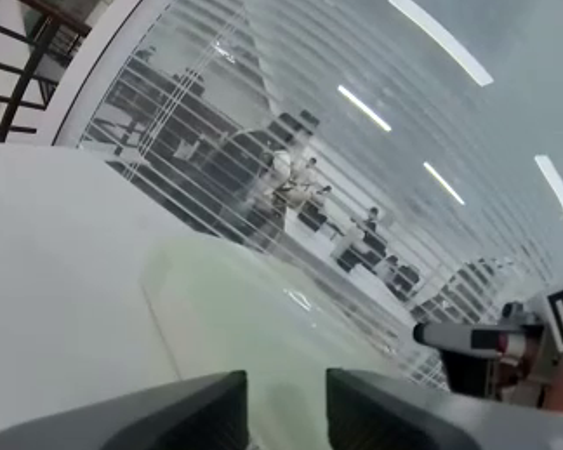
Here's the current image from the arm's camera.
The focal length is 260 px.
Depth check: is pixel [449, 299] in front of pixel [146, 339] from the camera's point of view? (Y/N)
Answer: N
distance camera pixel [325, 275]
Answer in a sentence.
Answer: In this image, the depth of pixel [325, 275] is roughly 46.3 cm.
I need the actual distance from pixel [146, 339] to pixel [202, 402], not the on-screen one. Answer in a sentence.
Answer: The distance of pixel [146, 339] from pixel [202, 402] is about 10.5 cm.
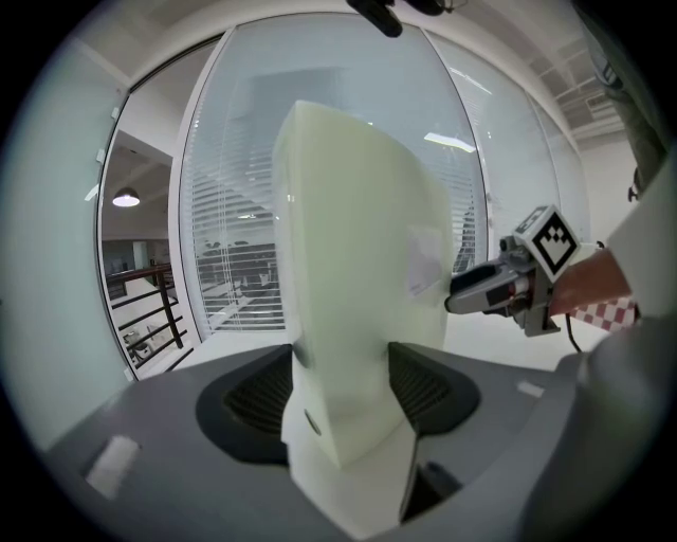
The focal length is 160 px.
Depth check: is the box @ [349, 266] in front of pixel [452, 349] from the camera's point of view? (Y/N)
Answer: Y
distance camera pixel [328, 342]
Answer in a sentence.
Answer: In this image, the depth of pixel [328, 342] is roughly 7.3 cm.
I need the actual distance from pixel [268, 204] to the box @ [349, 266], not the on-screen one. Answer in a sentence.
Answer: The distance of pixel [268, 204] from the box @ [349, 266] is about 45.0 cm.
